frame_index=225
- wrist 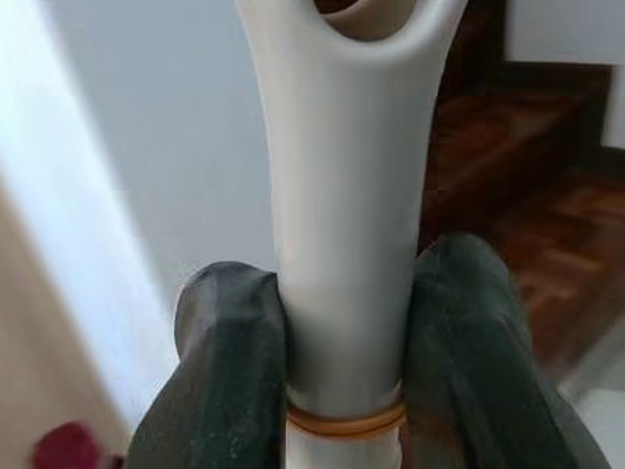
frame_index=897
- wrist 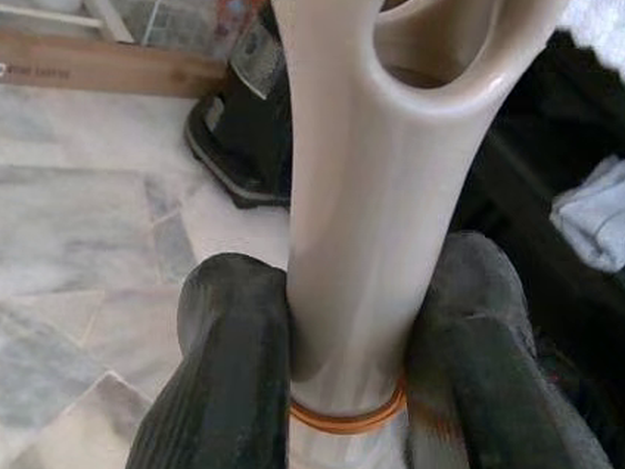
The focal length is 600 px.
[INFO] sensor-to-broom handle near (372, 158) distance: 3 inches
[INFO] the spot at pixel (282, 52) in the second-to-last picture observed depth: 3 inches
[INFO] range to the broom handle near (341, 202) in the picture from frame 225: 3 inches
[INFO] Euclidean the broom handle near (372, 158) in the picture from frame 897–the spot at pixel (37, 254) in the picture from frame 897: 42 inches
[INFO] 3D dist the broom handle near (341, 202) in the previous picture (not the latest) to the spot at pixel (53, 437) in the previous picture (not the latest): 33 inches
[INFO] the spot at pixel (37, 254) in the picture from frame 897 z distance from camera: 40 inches
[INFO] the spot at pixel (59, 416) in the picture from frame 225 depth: 35 inches
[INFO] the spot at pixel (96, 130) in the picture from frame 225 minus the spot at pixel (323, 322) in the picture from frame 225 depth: 19 inches
